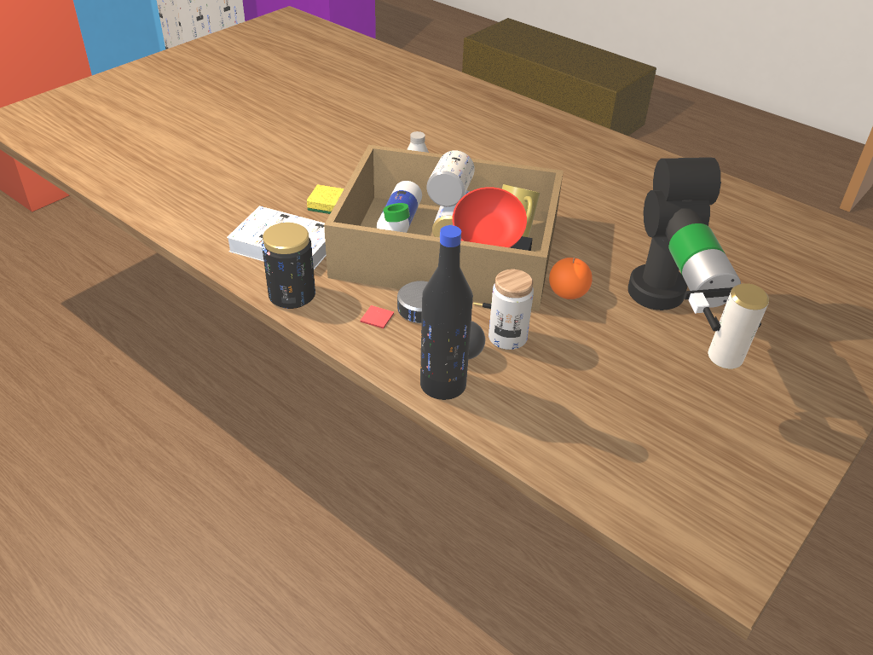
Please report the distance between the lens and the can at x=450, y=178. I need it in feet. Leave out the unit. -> 5.2
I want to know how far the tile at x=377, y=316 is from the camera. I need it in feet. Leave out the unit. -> 4.9
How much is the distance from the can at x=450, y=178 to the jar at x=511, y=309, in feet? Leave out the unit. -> 1.1
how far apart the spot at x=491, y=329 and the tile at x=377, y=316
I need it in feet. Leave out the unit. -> 0.7
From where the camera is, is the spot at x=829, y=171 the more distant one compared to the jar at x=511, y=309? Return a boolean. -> True
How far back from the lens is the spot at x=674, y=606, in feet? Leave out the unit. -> 6.0
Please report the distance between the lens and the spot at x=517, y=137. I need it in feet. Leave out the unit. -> 6.6
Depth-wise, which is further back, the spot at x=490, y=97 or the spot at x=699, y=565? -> spot at x=490, y=97
